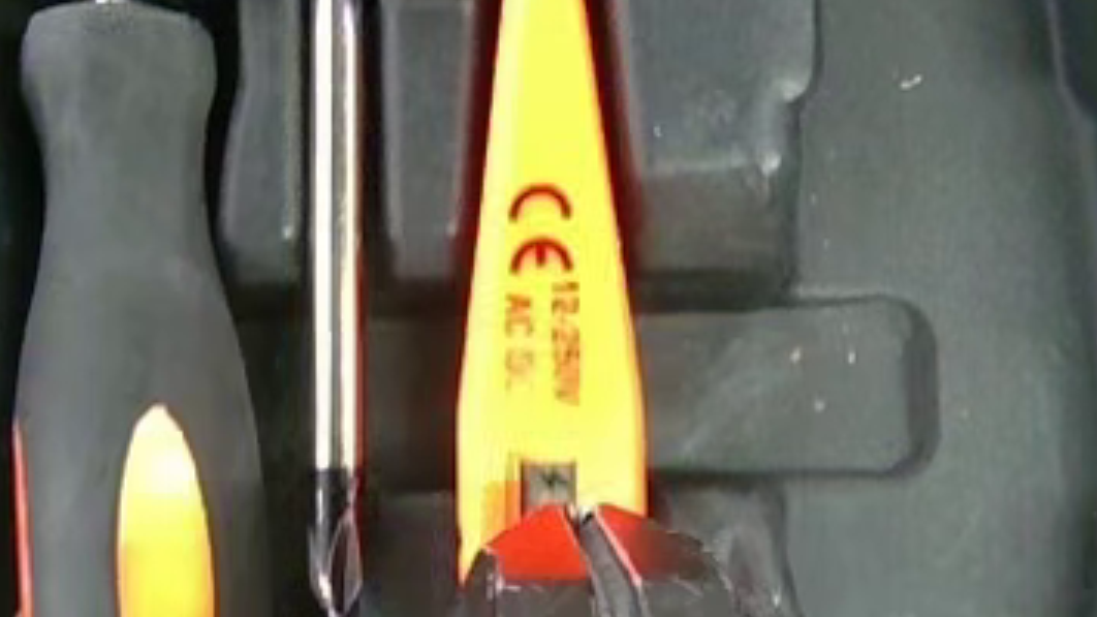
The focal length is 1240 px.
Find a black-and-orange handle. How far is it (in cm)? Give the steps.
Pixel: (131, 441)
Endpoints: (18, 450), (256, 441)
Span in the image = sqrt((256 - 18)**2 + (450 - 441)**2) = 238 px
Real span ~ 2.1 cm
Depth = focal length * real span / span in the image = 1240 * 2.1 / 238 = 10.9 cm
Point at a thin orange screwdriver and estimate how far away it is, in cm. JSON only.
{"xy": [553, 404], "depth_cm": 11.2}
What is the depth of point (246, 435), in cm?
11.6
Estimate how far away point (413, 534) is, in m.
0.12
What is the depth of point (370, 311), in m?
0.12
